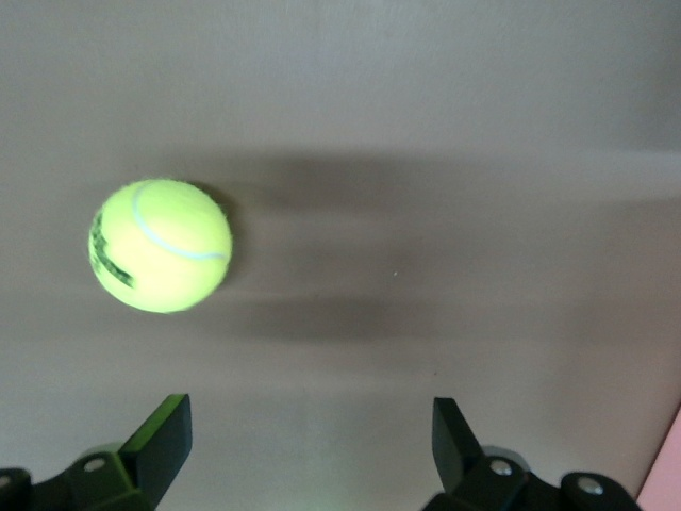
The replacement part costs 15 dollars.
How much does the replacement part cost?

15 dollars.

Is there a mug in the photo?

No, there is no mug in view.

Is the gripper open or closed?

It is open.

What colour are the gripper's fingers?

Black.

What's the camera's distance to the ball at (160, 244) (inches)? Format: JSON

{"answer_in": 7.0}

